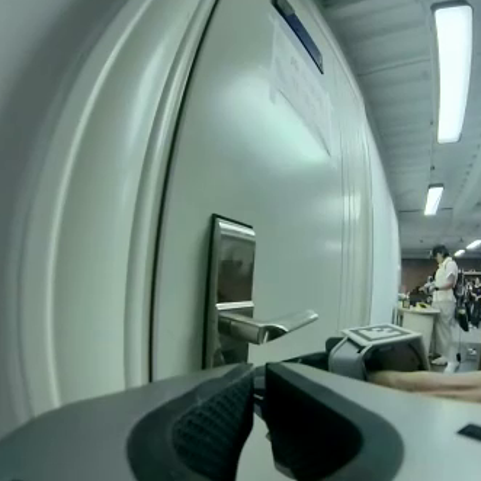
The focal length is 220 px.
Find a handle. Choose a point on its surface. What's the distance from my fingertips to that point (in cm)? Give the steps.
Where the fingertips would meet: at (272, 359), depth ≈ 11.0 cm
Handle: at (234, 326), depth ≈ 24.5 cm
Ahead = object depth - fingertip depth = 24.5 - 11.0 = 13.5 cm
Right of the fingertips ≈ -3.4 cm
Down from the fingertips ≈ 2.5 cm
Total distance = sqrt(ahead^2 + right^2 + down^2) = sqrt(13.5^2 + (-3.4)^2 + 2.5^2) = 14.1 cm
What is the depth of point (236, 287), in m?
0.259
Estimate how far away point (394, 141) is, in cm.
193.4
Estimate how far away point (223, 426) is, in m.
0.077
